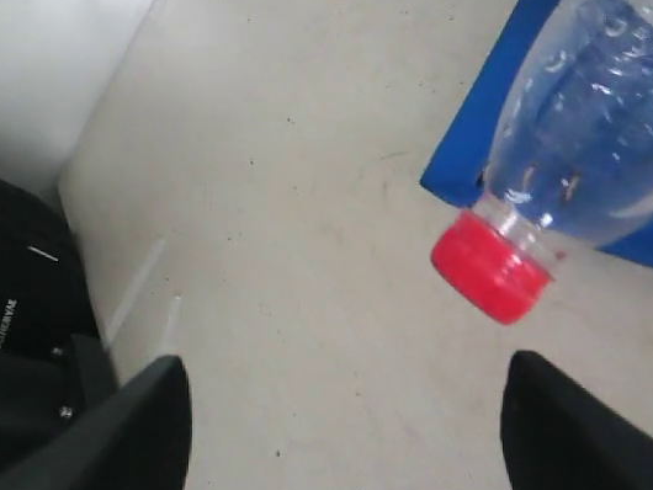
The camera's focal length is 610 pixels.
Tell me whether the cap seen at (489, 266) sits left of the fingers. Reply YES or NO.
NO
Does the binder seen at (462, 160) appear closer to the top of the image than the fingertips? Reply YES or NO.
YES
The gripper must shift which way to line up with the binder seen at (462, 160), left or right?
right
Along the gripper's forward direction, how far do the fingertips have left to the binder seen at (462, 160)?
~0.148 m
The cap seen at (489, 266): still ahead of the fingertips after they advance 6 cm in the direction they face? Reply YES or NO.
NO
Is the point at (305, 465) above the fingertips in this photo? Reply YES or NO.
NO
